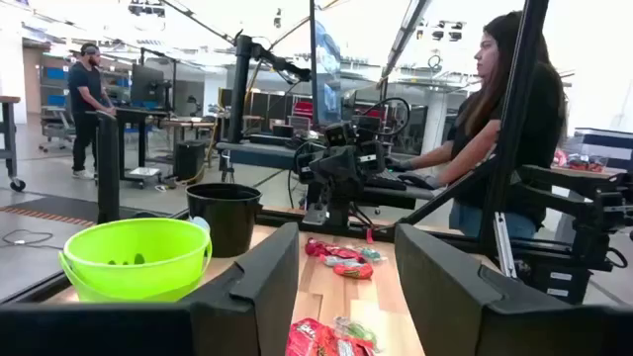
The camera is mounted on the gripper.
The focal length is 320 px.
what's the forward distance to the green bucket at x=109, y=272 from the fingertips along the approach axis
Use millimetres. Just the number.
154
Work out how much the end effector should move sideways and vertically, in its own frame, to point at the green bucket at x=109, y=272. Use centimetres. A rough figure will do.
left: 21, then down: 13
